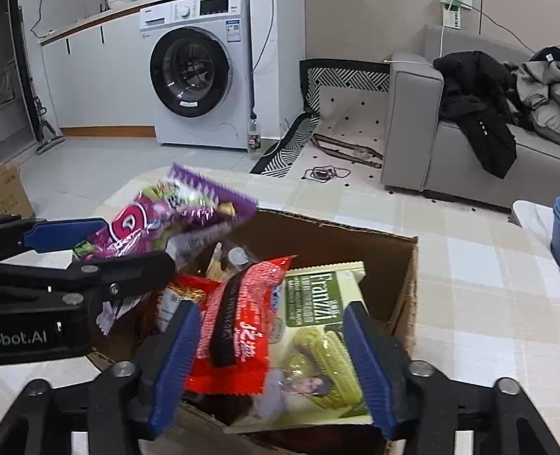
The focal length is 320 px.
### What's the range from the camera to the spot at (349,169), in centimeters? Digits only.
158.1

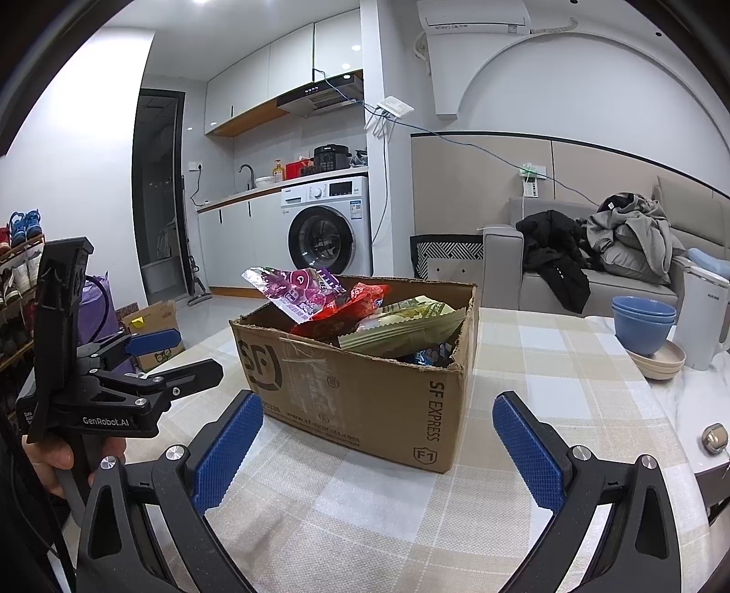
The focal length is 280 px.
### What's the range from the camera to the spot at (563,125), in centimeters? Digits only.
141.3

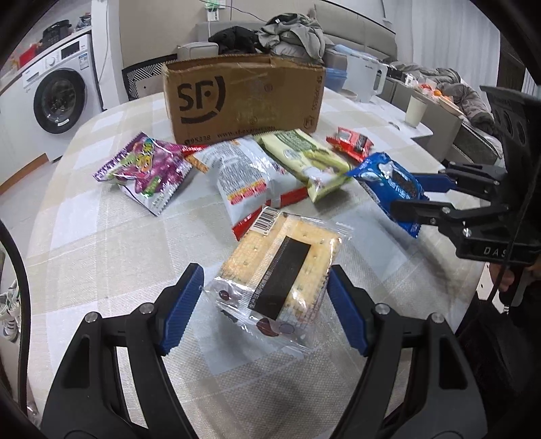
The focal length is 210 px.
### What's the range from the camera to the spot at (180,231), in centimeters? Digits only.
20.8

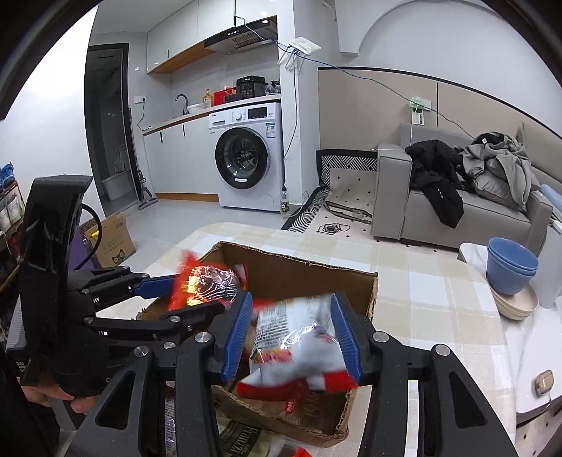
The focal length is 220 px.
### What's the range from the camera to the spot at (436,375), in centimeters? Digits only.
5.0

